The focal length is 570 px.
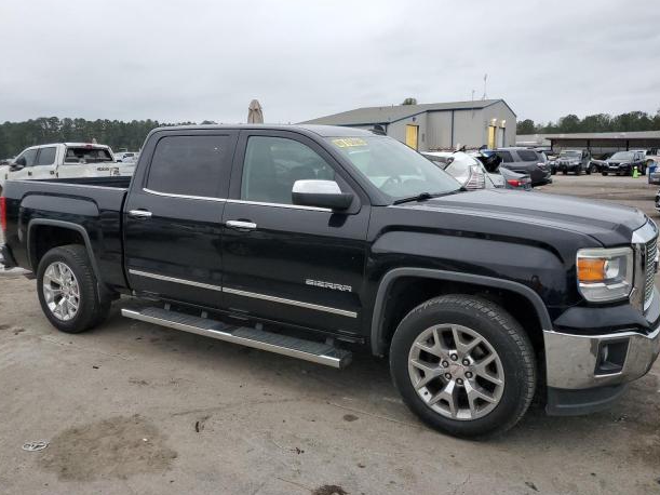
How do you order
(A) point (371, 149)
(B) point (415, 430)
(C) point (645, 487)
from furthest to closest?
(A) point (371, 149), (B) point (415, 430), (C) point (645, 487)

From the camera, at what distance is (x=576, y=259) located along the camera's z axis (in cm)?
297

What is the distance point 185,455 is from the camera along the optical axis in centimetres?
322

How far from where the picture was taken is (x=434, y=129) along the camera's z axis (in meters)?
52.7

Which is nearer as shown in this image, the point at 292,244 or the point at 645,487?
the point at 645,487

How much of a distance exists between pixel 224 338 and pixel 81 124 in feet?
225

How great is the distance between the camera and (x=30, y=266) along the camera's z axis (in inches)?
216

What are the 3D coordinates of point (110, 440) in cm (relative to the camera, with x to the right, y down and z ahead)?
(-129, 113, 338)

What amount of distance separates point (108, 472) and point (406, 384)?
1733 millimetres

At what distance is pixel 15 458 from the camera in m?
3.20

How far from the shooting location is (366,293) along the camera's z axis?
3560 mm

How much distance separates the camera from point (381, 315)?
3.56 metres

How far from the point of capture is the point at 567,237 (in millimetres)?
3011

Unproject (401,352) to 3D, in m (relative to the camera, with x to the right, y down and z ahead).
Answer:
(0.43, 0.63, 3.43)

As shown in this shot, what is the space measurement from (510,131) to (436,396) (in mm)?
58813

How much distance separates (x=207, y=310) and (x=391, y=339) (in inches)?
60.0

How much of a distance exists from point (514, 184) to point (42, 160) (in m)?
11.9

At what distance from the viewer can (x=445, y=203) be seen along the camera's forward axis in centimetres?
365

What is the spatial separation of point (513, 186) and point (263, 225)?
459 inches

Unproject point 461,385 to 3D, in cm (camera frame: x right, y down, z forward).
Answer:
(77, 80, 333)

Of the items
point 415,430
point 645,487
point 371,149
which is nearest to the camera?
point 645,487

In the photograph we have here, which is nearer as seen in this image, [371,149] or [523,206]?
[523,206]
